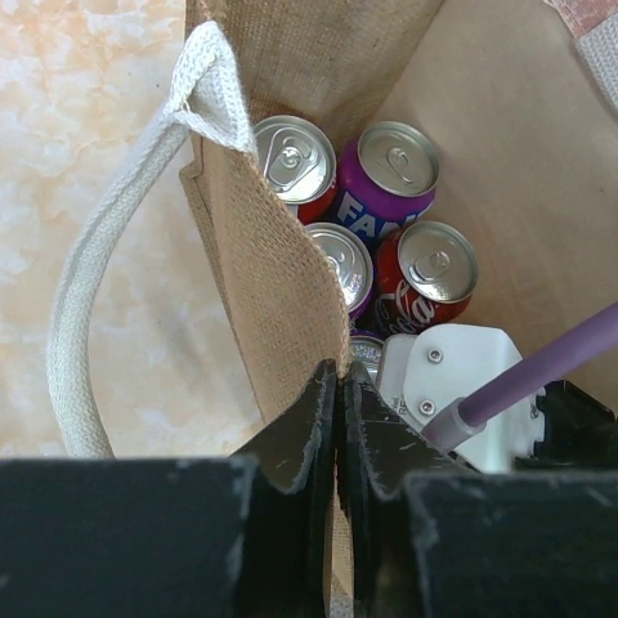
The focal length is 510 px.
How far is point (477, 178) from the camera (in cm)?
28.6
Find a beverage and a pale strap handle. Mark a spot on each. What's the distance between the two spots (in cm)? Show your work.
Beverage: at (296, 155), depth ≈ 28.3 cm
Pale strap handle: at (205, 77), depth ≈ 12.6 cm
Offset in the image plane ≈ 3.0 cm
Depth offset = 28.3 - 12.6 = 15.7 cm
Total distance = sqrt(offset in the image plane^2 + depth offset^2) = sqrt(3.0^2 + 15.7^2) = 16.0 cm
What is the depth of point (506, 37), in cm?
22.2
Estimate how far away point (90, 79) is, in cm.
37.2
